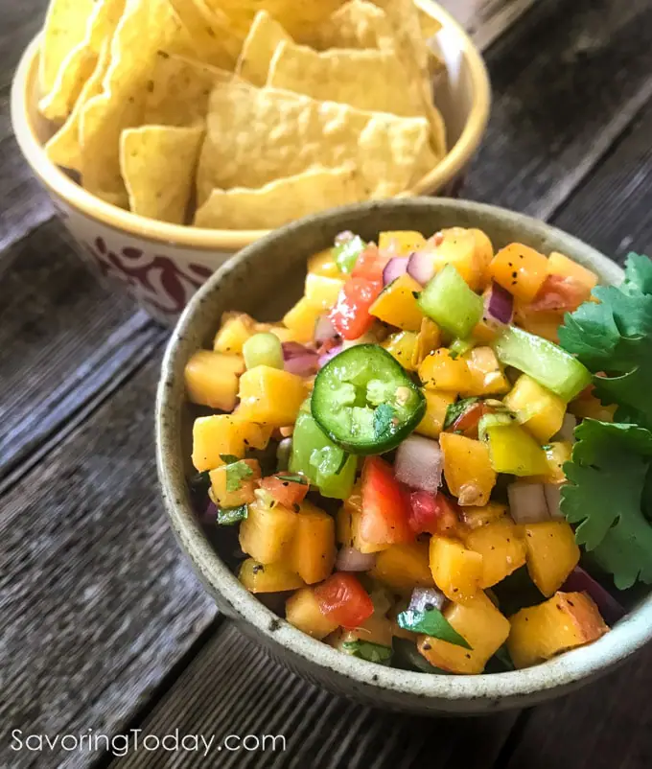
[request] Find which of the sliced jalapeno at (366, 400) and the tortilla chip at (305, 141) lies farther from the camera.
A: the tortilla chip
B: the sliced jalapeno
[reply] A: the tortilla chip
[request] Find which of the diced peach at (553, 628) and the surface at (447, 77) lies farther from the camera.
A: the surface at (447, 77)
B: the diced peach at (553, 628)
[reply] A: the surface at (447, 77)
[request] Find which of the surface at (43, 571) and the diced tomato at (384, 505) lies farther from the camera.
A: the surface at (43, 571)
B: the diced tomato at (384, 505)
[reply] A: the surface at (43, 571)
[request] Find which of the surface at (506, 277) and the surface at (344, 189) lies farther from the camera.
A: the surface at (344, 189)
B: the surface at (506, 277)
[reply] A: the surface at (344, 189)
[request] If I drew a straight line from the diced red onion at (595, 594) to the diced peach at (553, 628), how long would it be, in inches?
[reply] 0.7 inches
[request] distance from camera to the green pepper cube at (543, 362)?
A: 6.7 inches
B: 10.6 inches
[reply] B: 10.6 inches
